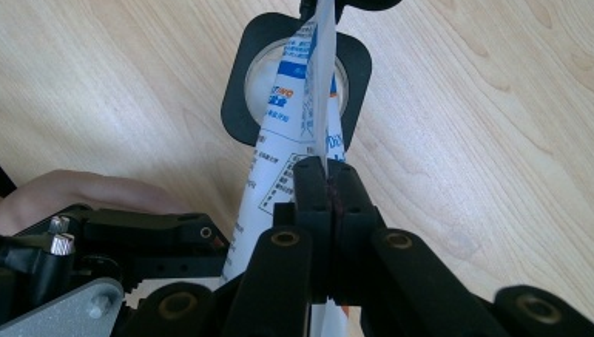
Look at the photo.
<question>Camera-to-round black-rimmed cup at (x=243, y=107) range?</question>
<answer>181 mm</answer>
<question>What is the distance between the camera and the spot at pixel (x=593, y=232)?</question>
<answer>284 mm</answer>
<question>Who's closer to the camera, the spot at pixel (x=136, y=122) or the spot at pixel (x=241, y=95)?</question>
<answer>the spot at pixel (x=241, y=95)</answer>
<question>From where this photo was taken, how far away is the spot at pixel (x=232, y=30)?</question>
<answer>260 mm</answer>
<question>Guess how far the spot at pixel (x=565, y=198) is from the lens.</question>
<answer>281 mm</answer>
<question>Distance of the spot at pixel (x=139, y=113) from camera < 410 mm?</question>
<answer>yes</answer>
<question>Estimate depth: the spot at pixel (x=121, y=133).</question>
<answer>256 mm</answer>
